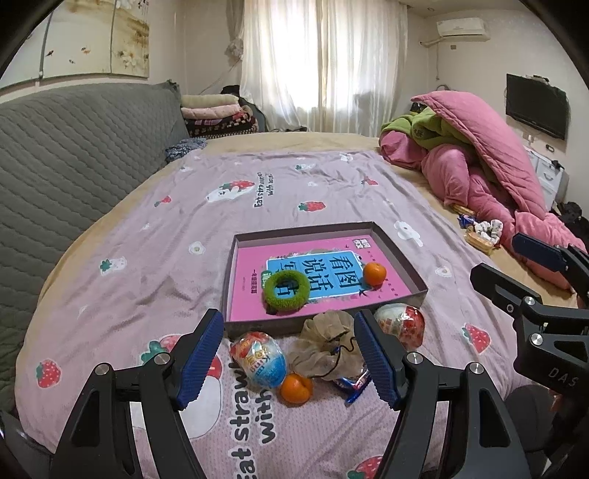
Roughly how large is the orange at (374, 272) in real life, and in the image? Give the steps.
True span: about 4.2 cm
Endpoints: (366, 285), (381, 264)
Span in the image = sqrt((381 - 366)^2 + (285 - 264)^2) = 26 px
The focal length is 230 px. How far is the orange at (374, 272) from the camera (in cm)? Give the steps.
Depth = focal length * true span / span in the image = 230 * 4.2 / 26 = 37.2 cm
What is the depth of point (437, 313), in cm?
30.1
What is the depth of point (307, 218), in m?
0.556
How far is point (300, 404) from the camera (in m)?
0.221
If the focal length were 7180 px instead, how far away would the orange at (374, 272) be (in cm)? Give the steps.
Depth = focal length * true span / span in the image = 7180 * 4.2 / 26 = 1159.8 cm
